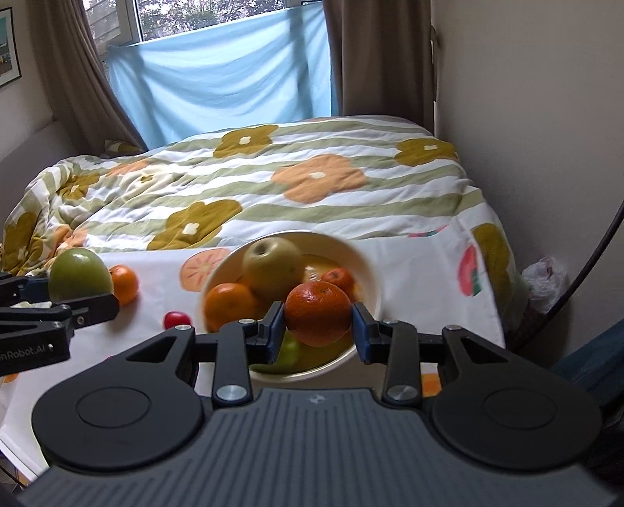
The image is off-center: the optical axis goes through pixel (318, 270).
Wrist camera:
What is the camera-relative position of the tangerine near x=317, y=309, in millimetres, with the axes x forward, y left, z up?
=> (128, -1, -31)
